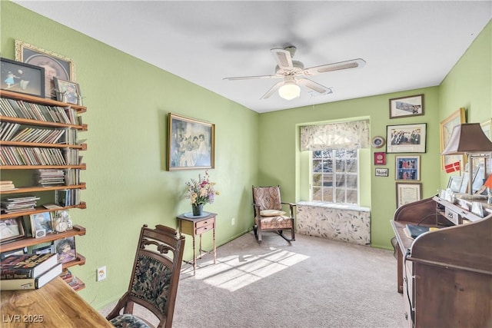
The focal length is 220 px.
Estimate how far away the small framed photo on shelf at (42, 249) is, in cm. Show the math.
Endpoints: (32, 250), (54, 249)
True span ≈ 16.3 cm
Span in the image = √((54 - 32)² + (250 - 249)²) = 22 px
Depth = focal length × true span / span in the image = 220 × 16.3 / 22 = 163.0 cm
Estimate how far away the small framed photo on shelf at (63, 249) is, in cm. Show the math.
Endpoints: (64, 237), (64, 263)
True span ≈ 20.0 cm
Span in the image = 263 - 237 = 26 px
Depth = focal length × true span / span in the image = 220 × 20.0 / 26 = 169.2 cm
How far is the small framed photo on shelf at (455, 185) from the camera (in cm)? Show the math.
Endpoints: (458, 175), (454, 192)
True span ≈ 16.5 cm
Span in the image = √((458 - 454)² + (192 - 175)²) = 17 px
Depth = focal length × true span / span in the image = 220 × 16.5 / 17 = 213.5 cm
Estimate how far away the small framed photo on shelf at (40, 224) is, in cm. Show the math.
Endpoints: (40, 212), (43, 236)
True span ≈ 17.0 cm
Span in the image = √((43 - 40)² + (236 - 212)²) = 24 px
Depth = focal length × true span / span in the image = 220 × 17.0 / 24 = 155.8 cm
